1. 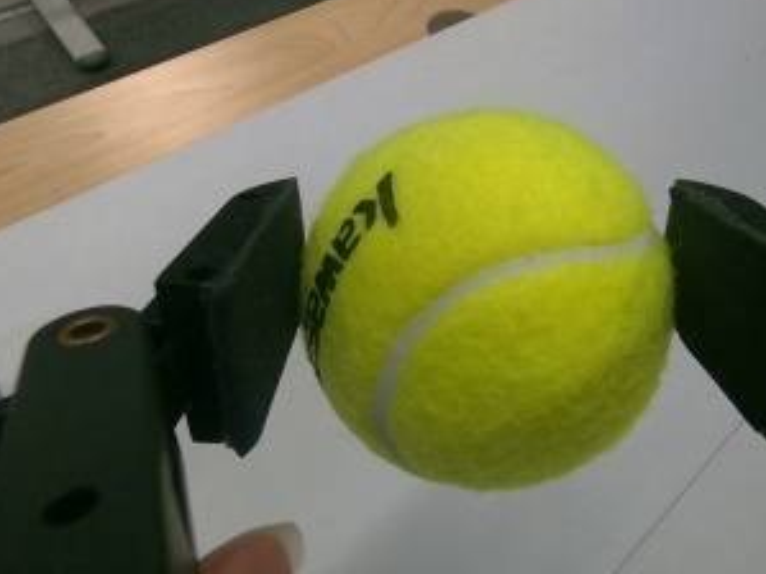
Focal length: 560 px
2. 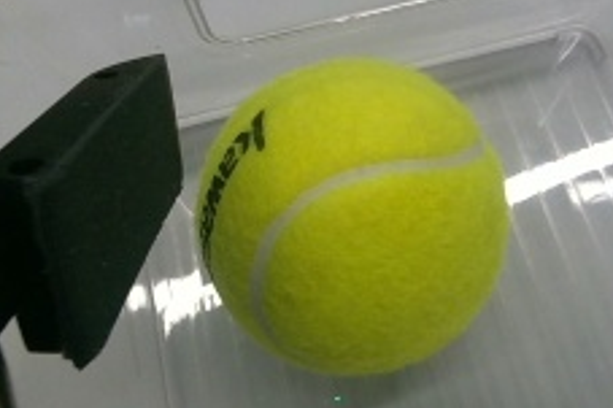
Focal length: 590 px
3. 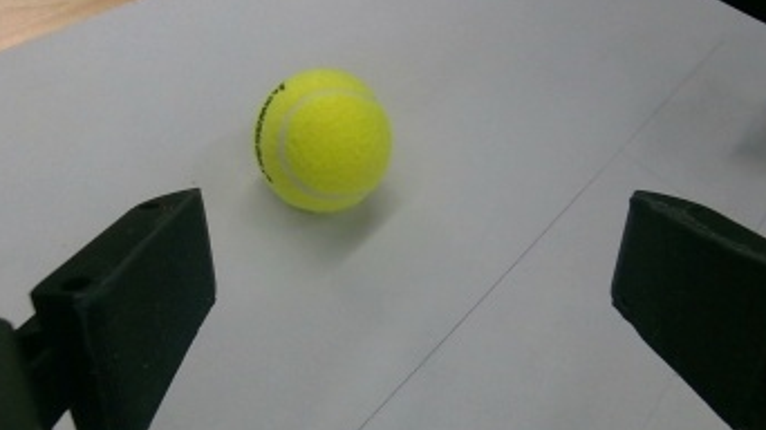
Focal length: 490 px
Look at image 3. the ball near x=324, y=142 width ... 6.2 cm
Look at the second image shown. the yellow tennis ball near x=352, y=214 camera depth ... 10.3 cm
